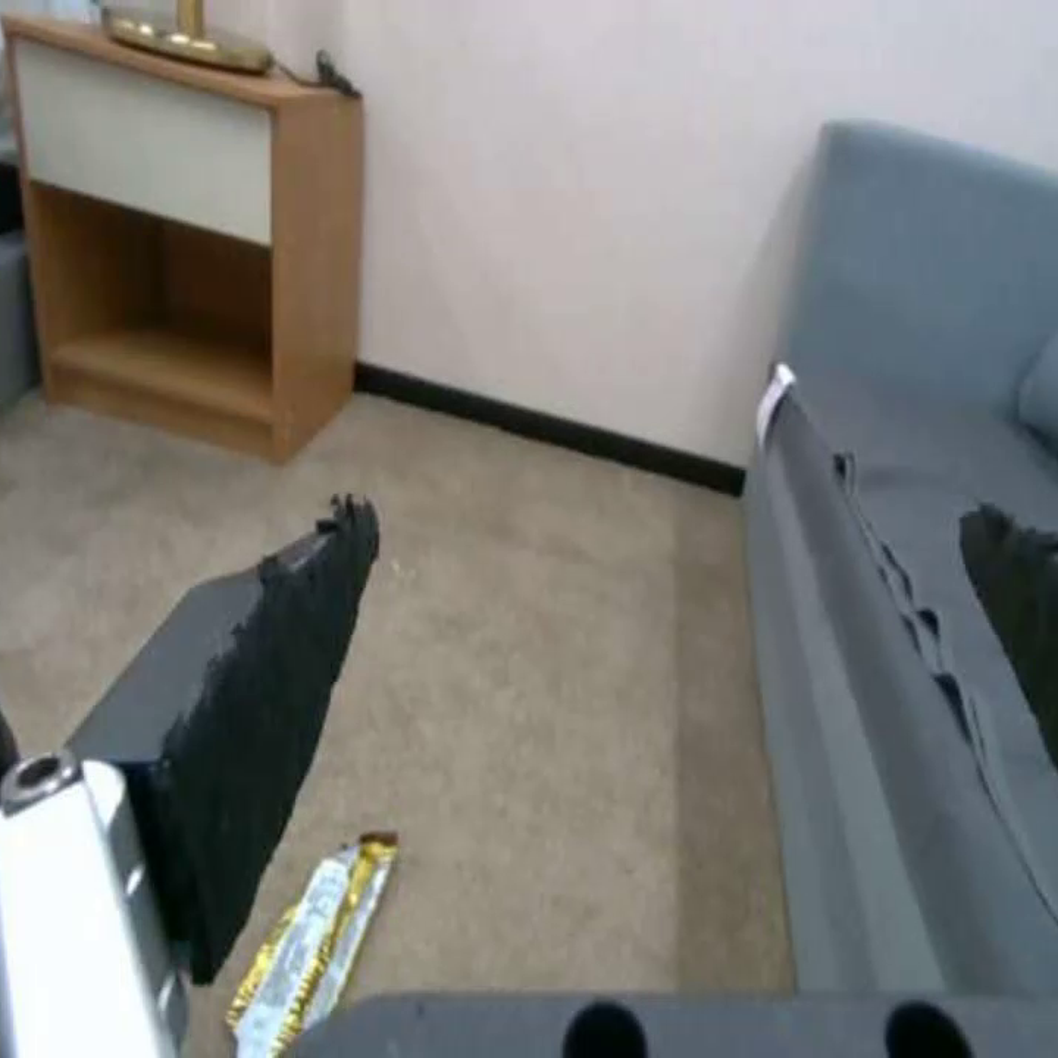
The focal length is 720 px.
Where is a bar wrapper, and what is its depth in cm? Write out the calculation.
Position in the image: (291, 986)
Edges: (276, 922), (352, 965)
Size in the image = √((352 - 276)² + (965 - 922)²) = 87 px
Actual size ≈ 7.1 cm
Depth = focal length · actual size / size in the image = 720 · 7.1 / 87 = 58.8 cm
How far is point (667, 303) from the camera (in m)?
1.415
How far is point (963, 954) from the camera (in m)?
0.409
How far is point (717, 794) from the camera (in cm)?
86.9
